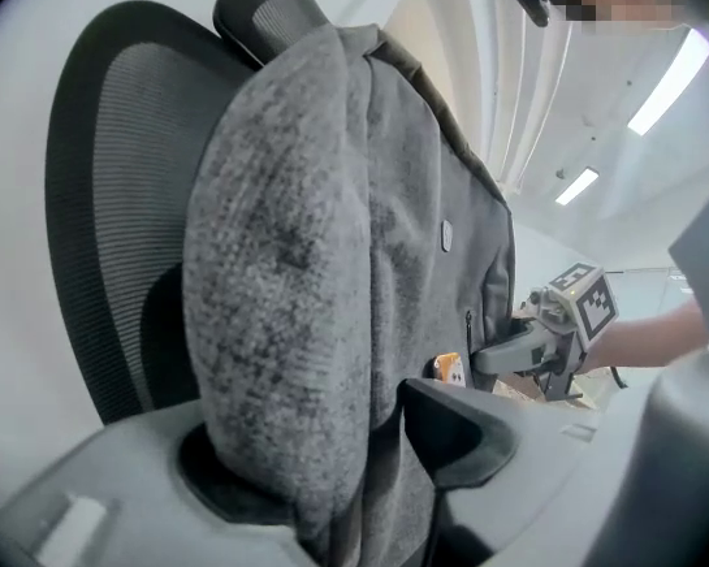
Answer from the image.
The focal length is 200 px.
From the camera's viewpoint, is pixel (510, 193) closer in than pixel (194, 351)? Return JSON.
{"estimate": false}
Depth difference? pixel (407, 346) vs. pixel (275, 167). Use metres. Return JSON.
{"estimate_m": 0.058}
Please compute the straight-line distance between pixel (275, 167) and pixel (426, 461). Use metres. Return JSON.
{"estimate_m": 0.119}
How far away from the viewer does pixel (211, 333) sit? Use metres. Return JSON.
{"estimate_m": 0.043}
Determine the distance from pixel (194, 351) to pixel (510, 193). Use metres. Return JSON.
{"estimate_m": 2.732}
Say the depth of pixel (426, 461). Use metres. Return JSON.
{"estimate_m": 0.060}
At what distance from the camera does pixel (374, 453) appear? Use metres. Return JSON.
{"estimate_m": 0.076}
Distance from pixel (374, 453) to pixel (407, 346)? Use metres. Return JSON.
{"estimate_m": 0.060}
